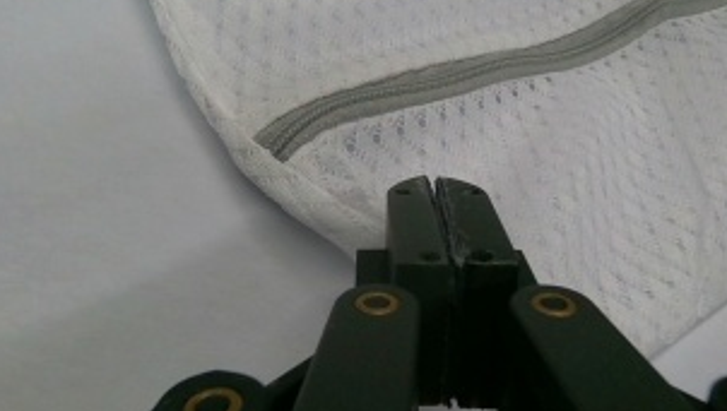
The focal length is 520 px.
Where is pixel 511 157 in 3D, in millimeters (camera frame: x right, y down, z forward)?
(51, -17, 180)

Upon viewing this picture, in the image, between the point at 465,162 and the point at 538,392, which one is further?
the point at 465,162

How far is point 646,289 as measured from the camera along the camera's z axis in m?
0.177

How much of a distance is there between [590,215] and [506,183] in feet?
0.114

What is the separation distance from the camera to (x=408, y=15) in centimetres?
18.6

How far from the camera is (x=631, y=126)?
205mm

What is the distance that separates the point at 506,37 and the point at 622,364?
165mm

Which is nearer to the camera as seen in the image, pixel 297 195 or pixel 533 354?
pixel 533 354

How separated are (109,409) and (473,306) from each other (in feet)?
0.315

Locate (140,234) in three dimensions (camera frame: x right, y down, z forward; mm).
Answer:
(-60, 8, 144)

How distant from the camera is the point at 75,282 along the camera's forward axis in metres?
0.136

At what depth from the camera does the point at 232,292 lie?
0.471 feet

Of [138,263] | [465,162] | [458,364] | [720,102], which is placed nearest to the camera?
[458,364]

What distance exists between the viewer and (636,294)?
17.5cm

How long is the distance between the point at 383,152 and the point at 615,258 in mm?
90

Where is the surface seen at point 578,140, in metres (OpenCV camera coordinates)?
(0.081, -0.024, 0.193)

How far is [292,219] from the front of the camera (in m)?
0.152

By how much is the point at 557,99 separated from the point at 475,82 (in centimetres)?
3.7

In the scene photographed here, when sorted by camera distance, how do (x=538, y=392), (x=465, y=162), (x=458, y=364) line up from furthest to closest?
1. (x=465, y=162)
2. (x=458, y=364)
3. (x=538, y=392)

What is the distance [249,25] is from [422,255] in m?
0.115

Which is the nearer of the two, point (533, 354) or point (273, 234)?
point (533, 354)

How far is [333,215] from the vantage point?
0.464ft

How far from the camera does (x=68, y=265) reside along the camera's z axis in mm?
137
